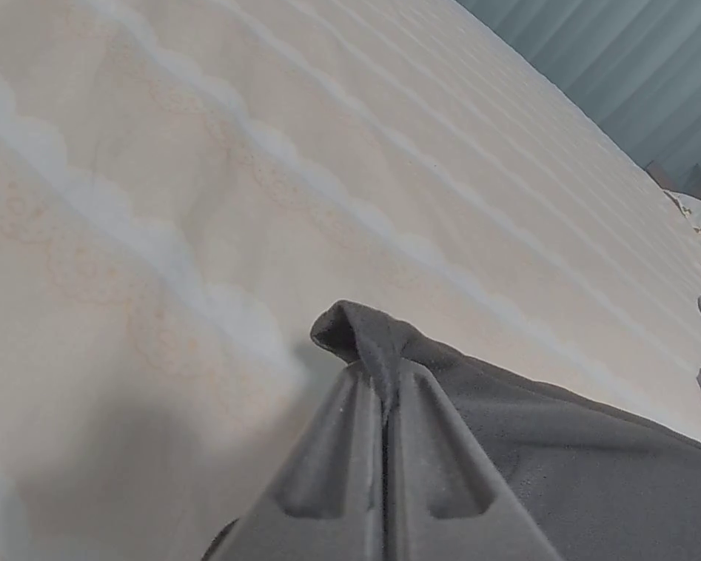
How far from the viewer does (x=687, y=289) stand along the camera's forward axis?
0.48 metres

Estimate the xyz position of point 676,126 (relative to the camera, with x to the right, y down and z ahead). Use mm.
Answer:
(1351, -552, 1166)

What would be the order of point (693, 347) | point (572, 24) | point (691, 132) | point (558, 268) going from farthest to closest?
point (691, 132)
point (572, 24)
point (693, 347)
point (558, 268)

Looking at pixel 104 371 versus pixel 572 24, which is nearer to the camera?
pixel 104 371

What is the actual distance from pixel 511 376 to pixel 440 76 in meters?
0.30

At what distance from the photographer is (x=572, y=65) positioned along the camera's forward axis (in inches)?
44.60

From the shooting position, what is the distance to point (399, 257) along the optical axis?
17.1cm

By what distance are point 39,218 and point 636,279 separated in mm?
469

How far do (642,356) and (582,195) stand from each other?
21.6cm

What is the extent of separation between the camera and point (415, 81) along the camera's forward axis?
0.29 meters

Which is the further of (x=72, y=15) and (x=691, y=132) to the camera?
(x=691, y=132)

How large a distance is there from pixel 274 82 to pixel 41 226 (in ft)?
0.45

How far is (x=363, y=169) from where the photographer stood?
18.9 cm

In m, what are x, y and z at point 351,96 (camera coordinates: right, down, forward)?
(0.000, -0.113, 0.219)

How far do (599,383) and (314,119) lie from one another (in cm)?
22.4

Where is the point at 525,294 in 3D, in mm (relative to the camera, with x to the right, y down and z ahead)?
(100, 12, 212)

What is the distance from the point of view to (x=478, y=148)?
0.29 metres

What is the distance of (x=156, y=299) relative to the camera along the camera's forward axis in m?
0.10

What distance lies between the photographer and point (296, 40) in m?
0.22

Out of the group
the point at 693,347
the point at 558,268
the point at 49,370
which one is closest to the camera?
the point at 49,370

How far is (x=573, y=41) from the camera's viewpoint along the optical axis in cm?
106.7

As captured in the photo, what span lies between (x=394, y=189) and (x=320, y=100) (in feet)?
0.22

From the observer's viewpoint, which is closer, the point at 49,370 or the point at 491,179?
the point at 49,370
